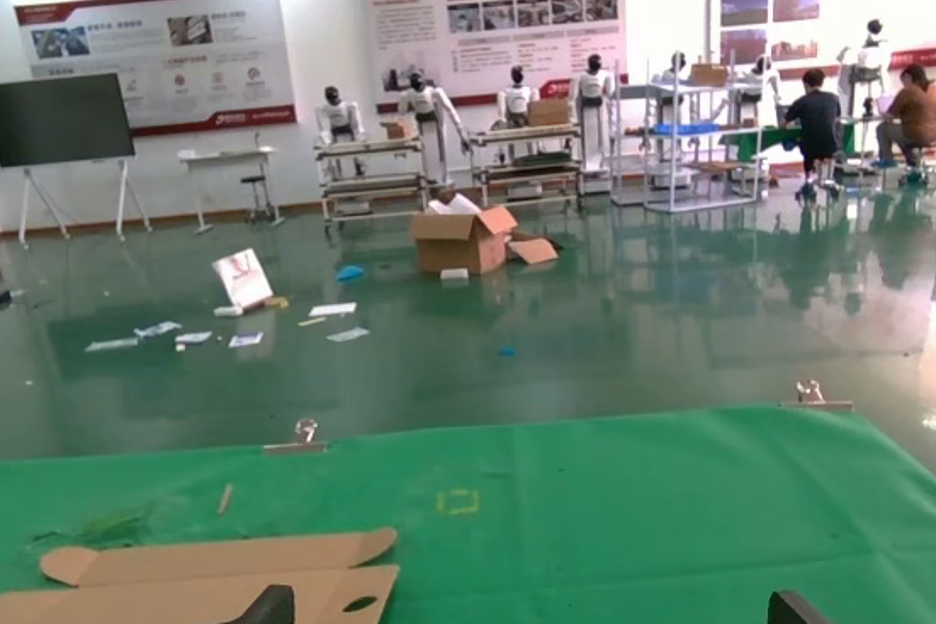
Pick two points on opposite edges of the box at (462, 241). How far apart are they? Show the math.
True size ≈ 60.0 cm
Endpoints: (416, 246), (505, 238)
Apparent size = √((505 − 416)² + (246 − 238)²) = 89 px
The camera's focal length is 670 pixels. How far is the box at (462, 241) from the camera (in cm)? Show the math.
Depth = focal length × true size ÷ apparent size = 670 × 60.0 ÷ 89 = 451.7 cm
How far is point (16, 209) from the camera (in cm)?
672.6
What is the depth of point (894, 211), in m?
5.412
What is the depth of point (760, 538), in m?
0.541
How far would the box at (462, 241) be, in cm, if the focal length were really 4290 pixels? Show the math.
Depth = focal length × true size ÷ apparent size = 4290 × 60.0 ÷ 89 = 2892.1 cm
